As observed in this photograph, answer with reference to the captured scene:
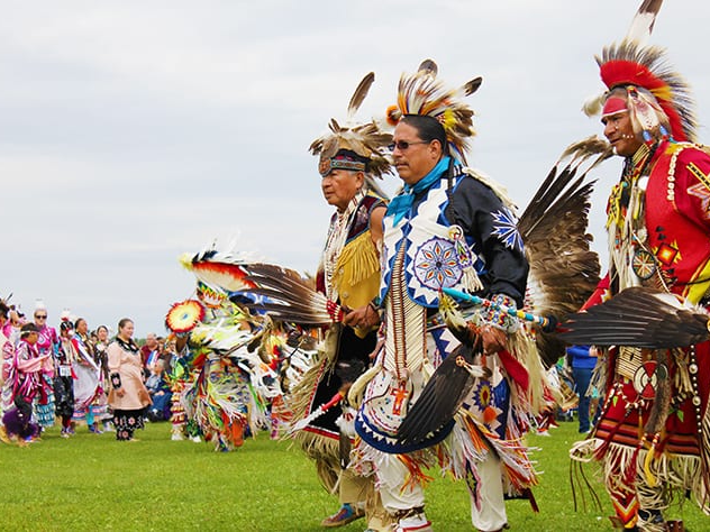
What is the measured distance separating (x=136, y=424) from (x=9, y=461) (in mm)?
3973

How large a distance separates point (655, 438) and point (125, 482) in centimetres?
586

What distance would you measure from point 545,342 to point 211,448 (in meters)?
8.32

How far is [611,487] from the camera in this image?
4351 millimetres

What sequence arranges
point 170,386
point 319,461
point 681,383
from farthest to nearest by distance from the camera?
point 170,386, point 319,461, point 681,383

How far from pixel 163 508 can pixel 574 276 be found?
132 inches

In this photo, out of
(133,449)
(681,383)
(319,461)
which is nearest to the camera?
(681,383)

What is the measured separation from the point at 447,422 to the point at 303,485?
411cm

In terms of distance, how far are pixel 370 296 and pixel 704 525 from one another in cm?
232

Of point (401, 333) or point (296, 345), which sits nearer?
point (401, 333)

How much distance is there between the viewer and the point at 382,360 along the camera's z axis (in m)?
4.72

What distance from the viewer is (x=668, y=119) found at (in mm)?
4531

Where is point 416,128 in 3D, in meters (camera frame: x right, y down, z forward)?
(0.27, -0.61, 4.73)

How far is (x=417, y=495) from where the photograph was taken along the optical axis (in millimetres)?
4661

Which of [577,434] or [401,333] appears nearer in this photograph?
[401,333]

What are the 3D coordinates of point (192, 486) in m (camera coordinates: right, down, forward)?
(-1.28, 1.74, 8.49)

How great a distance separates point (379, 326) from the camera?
17.1 ft

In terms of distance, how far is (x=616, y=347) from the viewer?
449 cm

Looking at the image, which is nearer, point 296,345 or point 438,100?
point 438,100

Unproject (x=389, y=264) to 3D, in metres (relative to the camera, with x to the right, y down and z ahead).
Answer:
(0.15, -0.01, 4.71)

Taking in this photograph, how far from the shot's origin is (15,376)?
1463 centimetres

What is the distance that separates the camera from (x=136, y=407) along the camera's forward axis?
595 inches

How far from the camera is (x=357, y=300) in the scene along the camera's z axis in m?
5.47
